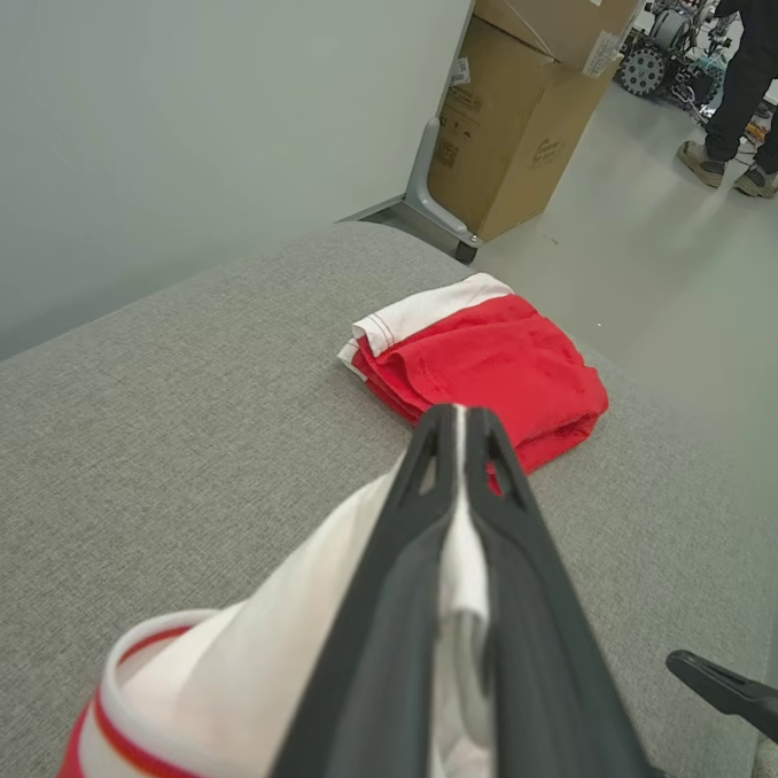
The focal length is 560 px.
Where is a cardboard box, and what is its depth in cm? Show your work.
Location: (521, 101)
Endpoints: (481, 237), (539, 53)
Size in the image = sqrt((539 - 481)**2 + (237 - 53)**2) = 193 px
True size ~ 36.1 cm
Distance = focal length * true size / size in the image = 560 * 36.1 / 193 = 104.7 cm
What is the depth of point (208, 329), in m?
0.374
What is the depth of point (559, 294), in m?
1.242
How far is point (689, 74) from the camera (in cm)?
258.1
